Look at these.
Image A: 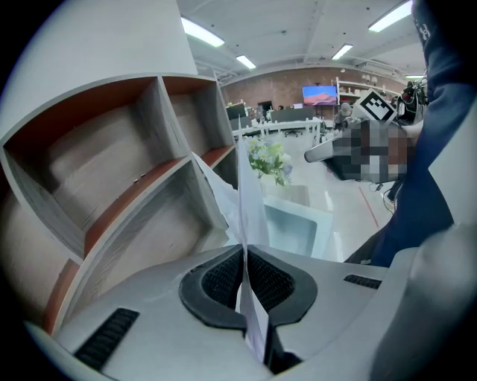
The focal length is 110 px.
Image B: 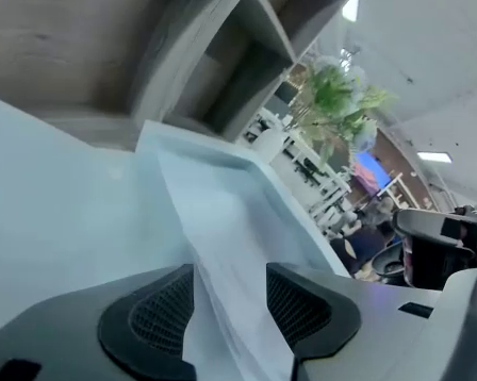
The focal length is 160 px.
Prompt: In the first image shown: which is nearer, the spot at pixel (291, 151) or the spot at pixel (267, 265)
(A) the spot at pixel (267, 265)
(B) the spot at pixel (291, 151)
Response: A

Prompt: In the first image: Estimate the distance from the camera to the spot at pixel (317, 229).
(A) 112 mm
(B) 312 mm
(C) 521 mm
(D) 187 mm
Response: B

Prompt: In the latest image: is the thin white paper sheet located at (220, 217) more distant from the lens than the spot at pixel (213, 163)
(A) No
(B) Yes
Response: A

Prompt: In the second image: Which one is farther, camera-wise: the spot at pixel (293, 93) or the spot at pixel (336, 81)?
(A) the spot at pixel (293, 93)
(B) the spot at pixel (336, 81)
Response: A

